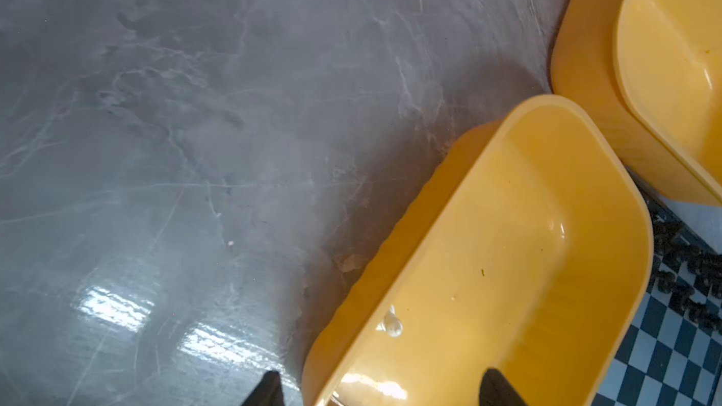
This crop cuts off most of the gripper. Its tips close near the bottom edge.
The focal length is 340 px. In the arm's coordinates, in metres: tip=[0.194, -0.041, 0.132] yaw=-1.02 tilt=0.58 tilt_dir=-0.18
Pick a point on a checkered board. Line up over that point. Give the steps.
Checkered board: at (652, 401)
Where the gripper would land: (297, 275)
Offset right in the picture ≈ 0.334 m
Offset up in the picture ≈ -0.149 m
Picture right, in the arm's axes = (cos(yaw), sin(yaw)) = (cos(-1.02), sin(-1.02)) = (0.523, -0.852)
Picture up, in the arm's axes = (-sin(yaw), cos(yaw)) = (0.852, 0.523)
Move = offset right × picture right + offset up × picture up = 0.334 × (0.523, -0.852) + (-0.149) × (0.852, 0.523) = (0.048, -0.362) m
Goal = tip + move = (0.194, -0.041) + (0.048, -0.362) = (0.242, -0.403) m
Length of the move = √(0.048² + (-0.362)²) = 0.365 m
Lined up before the move (within 0.02 m)? 0.365 ≥ 0.02, so no
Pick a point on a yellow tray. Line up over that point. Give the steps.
Yellow tray: at (676, 50)
Where the gripper would land: (297, 275)
Offset right in the picture ≈ 0.370 m
Offset up in the picture ≈ 0.171 m
Picture right, in the arm's axes = (cos(yaw), sin(yaw)) = (cos(-1.02), sin(-1.02)) = (0.523, -0.852)
Picture up, in the arm's axes = (-sin(yaw), cos(yaw)) = (0.852, 0.523)
Move = offset right × picture right + offset up × picture up = 0.370 × (0.523, -0.852) + 0.171 × (0.852, 0.523) = (0.339, -0.226) m
Goal = tip + move = (0.194, -0.041) + (0.339, -0.226) = (0.533, -0.267) m
Length of the move = √(0.339² + (-0.226)²) = 0.407 m
Lined up before the move (within 0.02 m)? 0.407 ≥ 0.02, so no
